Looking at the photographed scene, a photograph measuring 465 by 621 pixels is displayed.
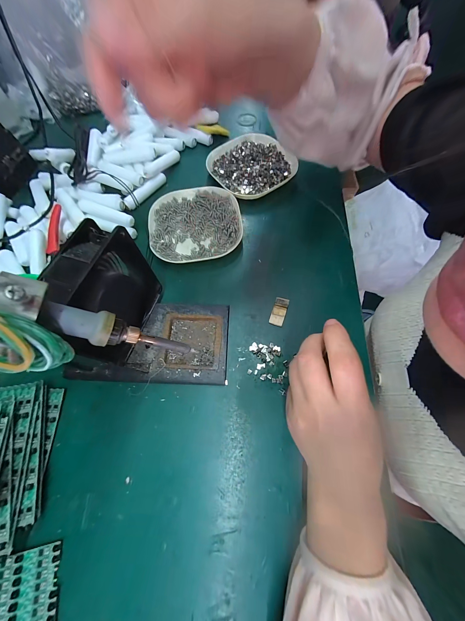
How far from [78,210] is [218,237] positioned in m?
0.23

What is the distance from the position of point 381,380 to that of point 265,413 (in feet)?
0.48

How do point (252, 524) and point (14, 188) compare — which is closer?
point (252, 524)

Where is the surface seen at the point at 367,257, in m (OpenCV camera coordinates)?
(0.401, -0.158, 0.667)

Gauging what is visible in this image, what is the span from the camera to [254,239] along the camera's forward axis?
36.2cm

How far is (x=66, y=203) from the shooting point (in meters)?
0.36

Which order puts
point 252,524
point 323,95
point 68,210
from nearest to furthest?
point 323,95 < point 252,524 < point 68,210

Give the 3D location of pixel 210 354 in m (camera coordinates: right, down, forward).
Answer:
(-0.027, 0.055, 0.285)

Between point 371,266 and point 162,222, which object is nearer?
point 162,222

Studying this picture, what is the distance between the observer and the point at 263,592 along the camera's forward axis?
201 millimetres

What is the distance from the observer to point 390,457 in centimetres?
24.2

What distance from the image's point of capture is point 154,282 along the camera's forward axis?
29.2 cm

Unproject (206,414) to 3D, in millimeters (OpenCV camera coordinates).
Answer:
(-30, 121, 261)

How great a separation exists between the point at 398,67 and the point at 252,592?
20.85 inches

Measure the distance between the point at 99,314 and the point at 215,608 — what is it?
278 mm

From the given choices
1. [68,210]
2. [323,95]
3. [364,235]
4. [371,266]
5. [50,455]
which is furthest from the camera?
[364,235]

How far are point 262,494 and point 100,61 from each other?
0.36m

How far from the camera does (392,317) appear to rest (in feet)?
0.89

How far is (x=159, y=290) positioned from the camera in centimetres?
30.8

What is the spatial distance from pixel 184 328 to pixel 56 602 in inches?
10.84

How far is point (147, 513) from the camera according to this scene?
0.23 metres

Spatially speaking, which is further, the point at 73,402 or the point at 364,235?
the point at 364,235

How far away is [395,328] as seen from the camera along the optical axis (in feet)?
0.87
